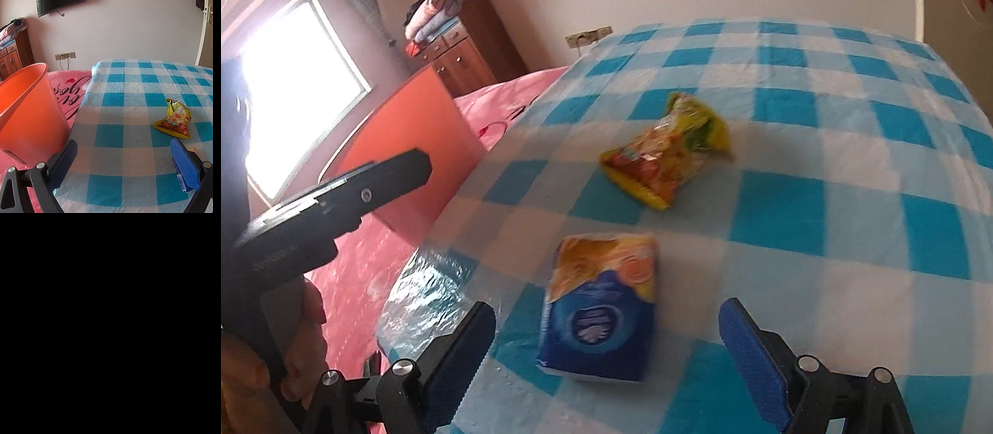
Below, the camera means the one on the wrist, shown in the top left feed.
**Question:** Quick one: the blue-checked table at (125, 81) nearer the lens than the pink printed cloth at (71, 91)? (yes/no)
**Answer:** yes

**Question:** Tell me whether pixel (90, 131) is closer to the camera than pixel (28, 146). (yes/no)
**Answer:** no

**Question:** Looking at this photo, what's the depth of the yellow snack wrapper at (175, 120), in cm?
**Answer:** Roughly 21.1 cm from the viewpoint.

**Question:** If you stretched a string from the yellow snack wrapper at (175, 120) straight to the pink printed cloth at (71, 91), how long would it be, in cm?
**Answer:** Around 48.1 cm.

